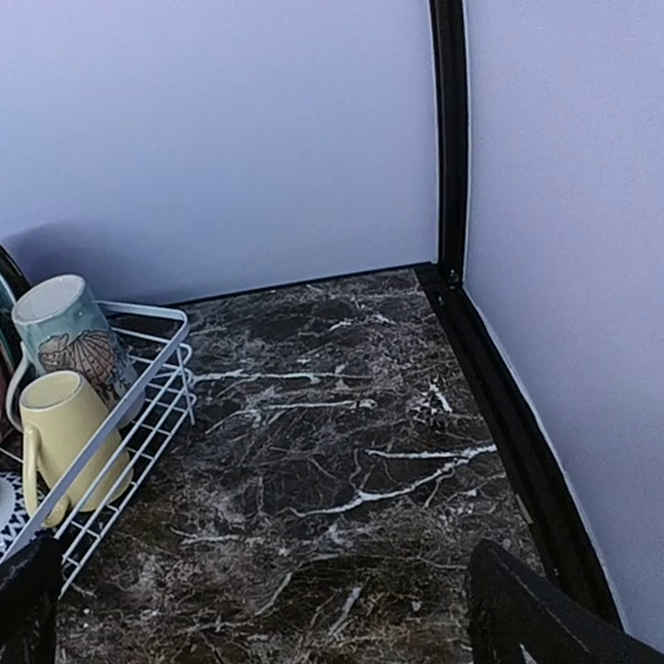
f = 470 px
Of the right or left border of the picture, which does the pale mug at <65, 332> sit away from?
Right
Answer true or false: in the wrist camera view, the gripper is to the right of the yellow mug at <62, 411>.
True
